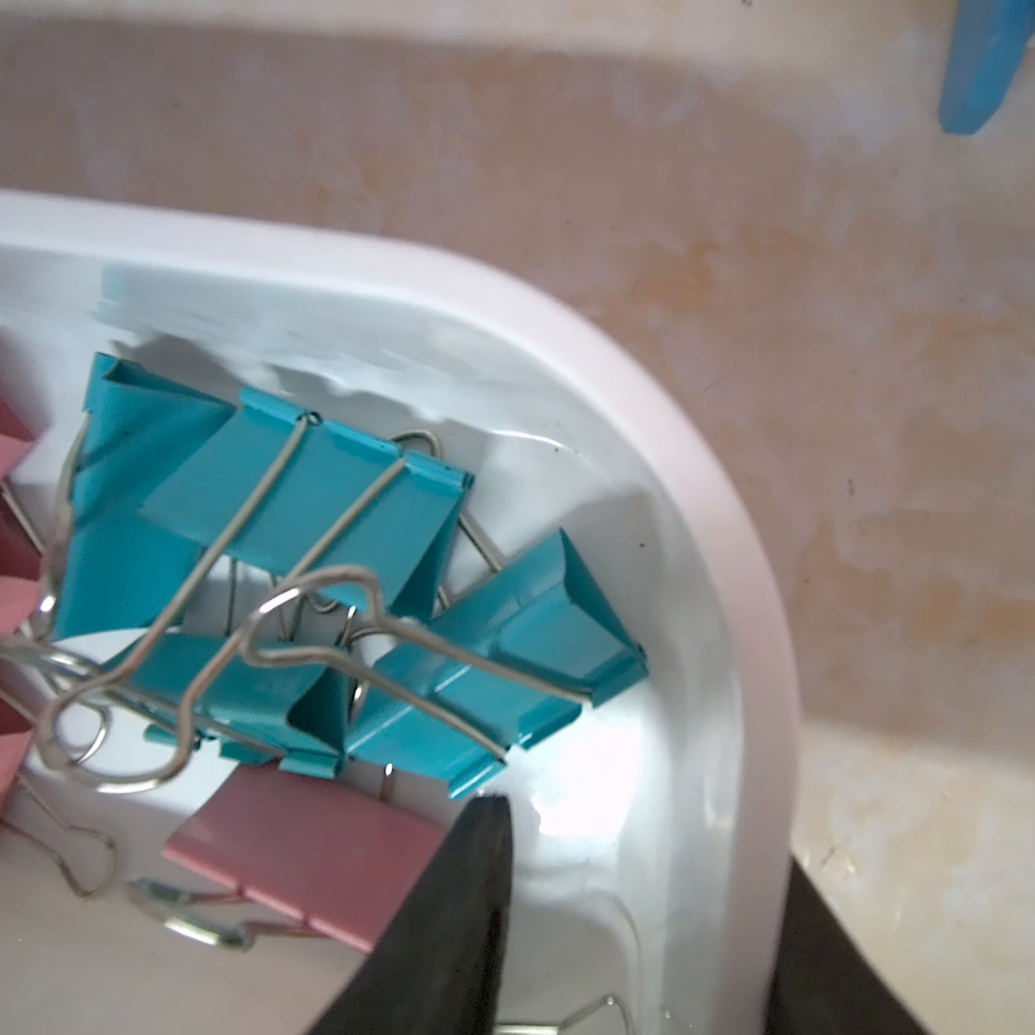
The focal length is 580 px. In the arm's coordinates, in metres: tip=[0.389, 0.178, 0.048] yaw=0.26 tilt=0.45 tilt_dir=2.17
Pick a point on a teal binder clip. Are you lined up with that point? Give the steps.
Teal binder clip: pixel (150, 418)
Spot straight below the gripper: (623, 740)
Offset right in the picture ≈ -0.108 m
Offset up in the picture ≈ 0.067 m
Picture right, in the arm's axes = (cos(yaw), sin(yaw)) = (cos(0.26), sin(0.26)) = (0.966, 0.257)
Picture up, in the arm's axes = (-sin(yaw), cos(yaw)) = (-0.257, 0.966)
Move = offset right * picture right + offset up * picture up = -0.108 * (0.966, 0.257) + 0.067 * (-0.257, 0.966) = (-0.122, 0.037) m
Goal = tip + move = (0.389, 0.178) + (-0.122, 0.037) = (0.267, 0.215) m
Length of the move = sqrt((-0.122)^2 + 0.037^2) = 0.127 m
Lined up (within 0.02 m)? 0.127 >= 0.02, so no
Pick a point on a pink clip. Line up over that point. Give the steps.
Pink clip: pixel (323, 853)
Spot straight below the gripper: (623, 740)
Offset right in the picture ≈ -0.066 m
Offset up in the picture ≈ -0.024 m
Picture right, in the arm's axes = (cos(yaw), sin(yaw)) = (cos(0.26), sin(0.26)) = (0.966, 0.257)
Picture up, in the arm's axes = (-sin(yaw), cos(yaw)) = (-0.257, 0.966)
Move = offset right * picture right + offset up * picture up = -0.066 * (0.966, 0.257) + (-0.024) * (-0.257, 0.966) = (-0.058, -0.040) m
Goal = tip + move = (0.389, 0.178) + (-0.058, -0.040) = (0.331, 0.138) m
Length of the move = sqrt((-0.058)^2 + (-0.040)^2) = 0.070 m
Lined up before the move (within 0.02 m)? 0.070 >= 0.02, so no
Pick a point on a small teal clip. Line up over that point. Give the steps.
Small teal clip: pixel (271, 705)
Spot straight below the gripper: (623, 740)
Offset right in the picture ≈ -0.075 m
Offset up in the picture ≈ 0.009 m
Picture right, in the arm's axes = (cos(yaw), sin(yaw)) = (cos(0.26), sin(0.26)) = (0.966, 0.257)
Picture up, in the arm's axes = (-sin(yaw), cos(yaw)) = (-0.257, 0.966)
Move = offset right * picture right + offset up * picture up = -0.075 * (0.966, 0.257) + 0.009 * (-0.257, 0.966) = (-0.075, -0.011) m
Goal = tip + move = (0.389, 0.178) + (-0.075, -0.011) = (0.314, 0.167) m
Length of the move = sqrt((-0.075)^2 + (-0.011)^2) = 0.076 m
Lined up before the move (within 0.02 m)? 0.076 >= 0.02, so no
